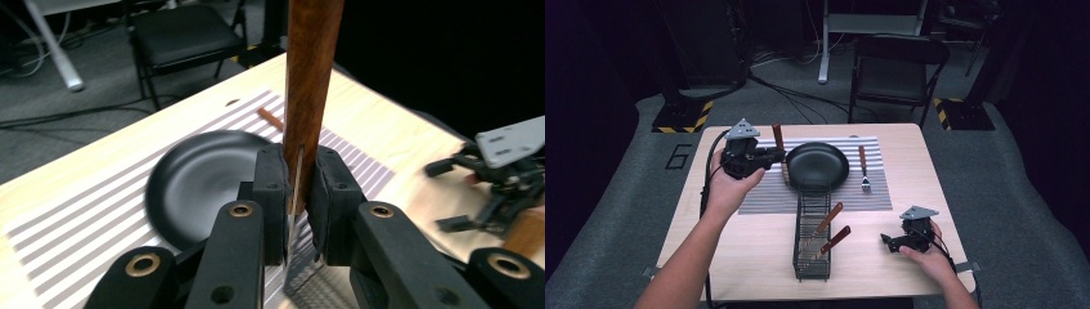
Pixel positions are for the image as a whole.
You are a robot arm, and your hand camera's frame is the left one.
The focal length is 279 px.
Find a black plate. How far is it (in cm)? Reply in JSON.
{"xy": [193, 179], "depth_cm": 39.6}
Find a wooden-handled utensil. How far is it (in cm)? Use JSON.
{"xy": [310, 78], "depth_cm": 7.2}
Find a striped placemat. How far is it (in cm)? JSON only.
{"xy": [58, 251], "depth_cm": 32.6}
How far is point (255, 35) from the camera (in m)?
1.988
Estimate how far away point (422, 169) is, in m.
0.452
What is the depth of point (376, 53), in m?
0.662
